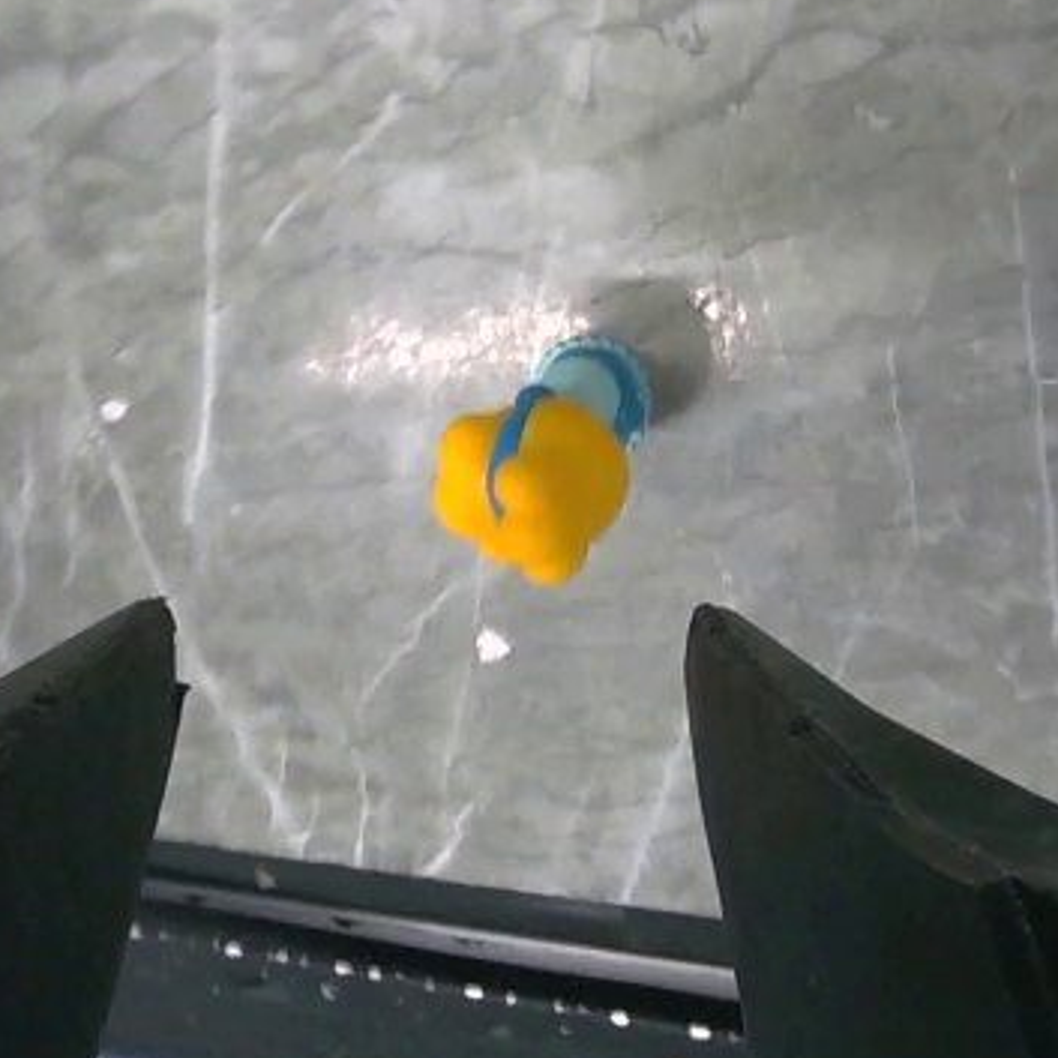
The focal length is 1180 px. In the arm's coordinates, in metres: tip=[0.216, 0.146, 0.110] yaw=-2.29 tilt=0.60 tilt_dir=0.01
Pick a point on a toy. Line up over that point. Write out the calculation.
Toy: pixel (537, 478)
Where the gripper would land: (568, 464)
Offset right in the picture: about -0.004 m
Offset up in the picture: about 0.000 m
Picture right, in the arm's axes = (cos(yaw), sin(yaw)) = (cos(-2.29), sin(-2.29)) = (-0.659, -0.752)
Picture up, in the arm's axes = (-sin(yaw), cos(yaw)) = (0.752, -0.659)
Move = offset right * picture right + offset up * picture up = -0.004 * (-0.659, -0.752) + 0.000 * (0.752, -0.659) = (0.003, 0.003) m
Target = tip + move = (0.216, 0.146) + (0.003, 0.003) = (0.219, 0.149) m
Length of the move = sqrt(0.003^2 + 0.003^2) = 0.004 m
Already lined up (within 0.02 m)? 0.004 < 0.02, so yes
